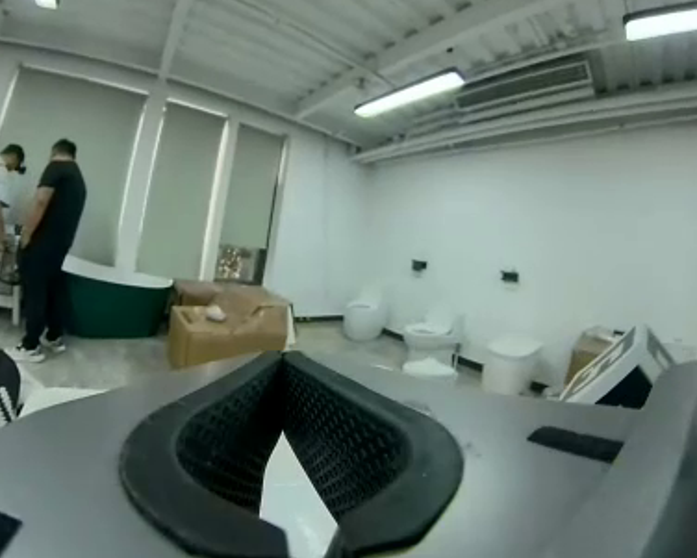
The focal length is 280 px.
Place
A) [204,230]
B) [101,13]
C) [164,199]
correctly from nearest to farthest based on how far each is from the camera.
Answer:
[101,13]
[164,199]
[204,230]

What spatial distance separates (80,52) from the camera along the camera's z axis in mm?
1281

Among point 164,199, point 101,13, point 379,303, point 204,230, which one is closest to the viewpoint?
point 101,13

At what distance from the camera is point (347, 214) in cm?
415.2

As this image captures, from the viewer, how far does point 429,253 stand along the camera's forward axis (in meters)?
3.62

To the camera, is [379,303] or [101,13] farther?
[379,303]

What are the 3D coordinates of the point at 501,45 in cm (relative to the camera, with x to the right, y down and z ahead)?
(138.9, -178.2, 177.0)

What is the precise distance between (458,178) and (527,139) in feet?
2.95

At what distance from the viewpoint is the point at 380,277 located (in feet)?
13.63

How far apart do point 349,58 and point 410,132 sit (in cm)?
171.9

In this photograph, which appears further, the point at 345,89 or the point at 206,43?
the point at 345,89

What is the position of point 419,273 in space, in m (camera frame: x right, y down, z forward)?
(0.915, -0.059, 3.716)

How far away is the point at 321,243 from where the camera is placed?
3922mm

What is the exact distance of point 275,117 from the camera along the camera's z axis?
3.15 metres

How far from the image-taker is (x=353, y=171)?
162.02 inches

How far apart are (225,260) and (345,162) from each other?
2.30 meters

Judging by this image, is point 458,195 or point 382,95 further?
point 458,195

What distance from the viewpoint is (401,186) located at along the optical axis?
3.87 metres

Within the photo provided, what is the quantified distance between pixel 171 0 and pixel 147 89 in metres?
1.27

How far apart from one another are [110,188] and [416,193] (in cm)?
374.3

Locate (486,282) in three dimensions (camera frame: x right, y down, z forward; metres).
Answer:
(1.516, 0.076, 3.124)

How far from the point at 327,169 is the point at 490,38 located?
8.539ft

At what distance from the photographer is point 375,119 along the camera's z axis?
3318 mm
